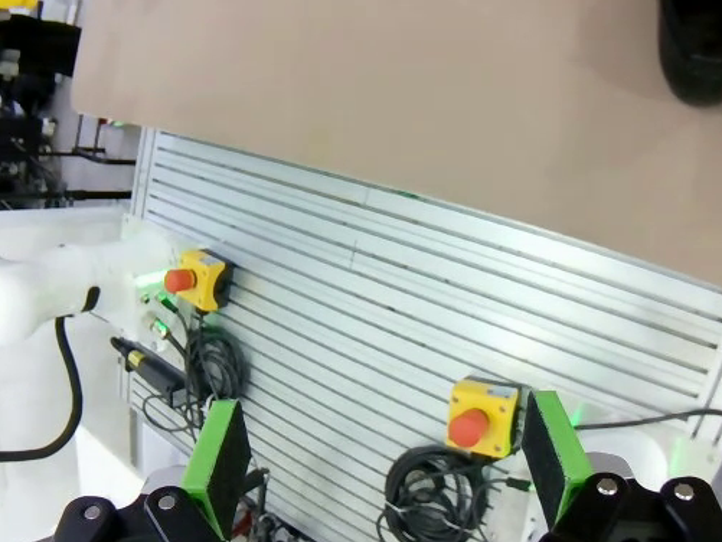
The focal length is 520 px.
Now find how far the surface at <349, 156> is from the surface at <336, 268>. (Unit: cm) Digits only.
22.6
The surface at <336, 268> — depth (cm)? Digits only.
73.0
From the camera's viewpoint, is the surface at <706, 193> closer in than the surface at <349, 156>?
yep
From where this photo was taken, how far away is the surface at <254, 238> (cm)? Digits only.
80.7
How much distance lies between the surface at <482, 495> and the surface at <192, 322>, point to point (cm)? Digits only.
55.1
